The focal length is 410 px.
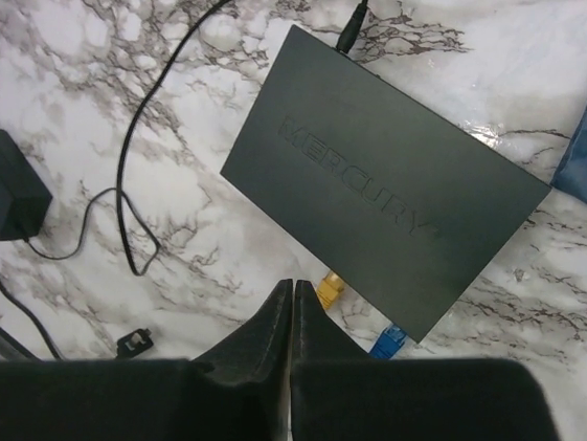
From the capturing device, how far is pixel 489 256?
18.6cm

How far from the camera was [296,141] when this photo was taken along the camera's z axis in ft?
0.770

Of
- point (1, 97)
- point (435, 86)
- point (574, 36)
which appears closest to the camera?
point (574, 36)

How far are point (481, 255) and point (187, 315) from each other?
233 mm

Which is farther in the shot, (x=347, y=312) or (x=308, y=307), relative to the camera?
(x=347, y=312)

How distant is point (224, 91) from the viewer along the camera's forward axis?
11.39 inches

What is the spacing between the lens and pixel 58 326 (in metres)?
0.436

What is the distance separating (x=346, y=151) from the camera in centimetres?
21.9

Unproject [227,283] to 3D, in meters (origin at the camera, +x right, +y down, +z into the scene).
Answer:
(-0.049, 0.047, 0.305)

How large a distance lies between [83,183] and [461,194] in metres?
0.335

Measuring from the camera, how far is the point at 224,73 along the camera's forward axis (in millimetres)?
288

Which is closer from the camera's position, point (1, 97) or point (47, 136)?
point (47, 136)

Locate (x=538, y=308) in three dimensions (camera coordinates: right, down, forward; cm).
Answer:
(12.4, 4.4, 20.0)

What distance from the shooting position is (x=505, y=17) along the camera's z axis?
0.643ft

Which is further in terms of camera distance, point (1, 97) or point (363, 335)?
point (1, 97)

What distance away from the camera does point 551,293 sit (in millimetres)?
196

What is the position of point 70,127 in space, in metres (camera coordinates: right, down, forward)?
(-0.204, -0.085, 0.386)

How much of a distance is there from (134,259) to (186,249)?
6.4cm

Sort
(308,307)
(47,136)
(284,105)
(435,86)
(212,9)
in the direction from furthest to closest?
1. (47,136)
2. (212,9)
3. (284,105)
4. (435,86)
5. (308,307)

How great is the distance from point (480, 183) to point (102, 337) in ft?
1.203

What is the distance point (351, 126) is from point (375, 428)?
0.199 metres

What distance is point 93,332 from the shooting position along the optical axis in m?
0.403

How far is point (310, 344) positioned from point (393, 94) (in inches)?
6.06
